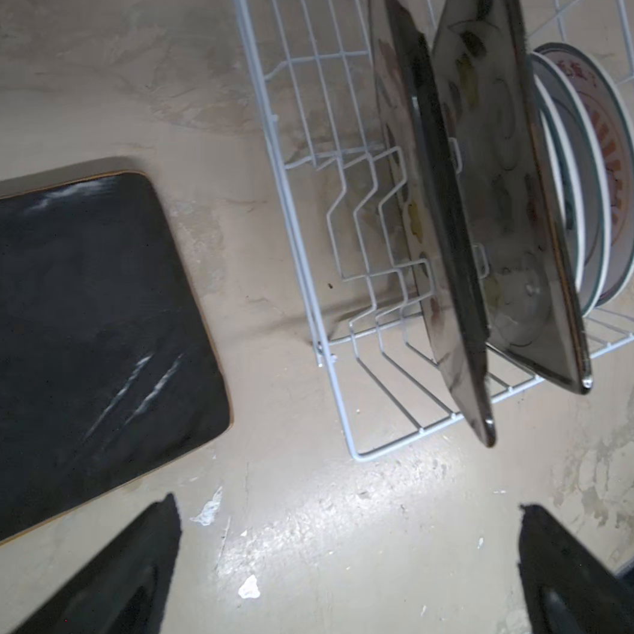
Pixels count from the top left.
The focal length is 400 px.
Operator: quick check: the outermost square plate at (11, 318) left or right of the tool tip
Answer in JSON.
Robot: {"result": "left"}
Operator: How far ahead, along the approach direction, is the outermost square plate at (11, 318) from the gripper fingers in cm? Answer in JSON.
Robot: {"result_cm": 18}
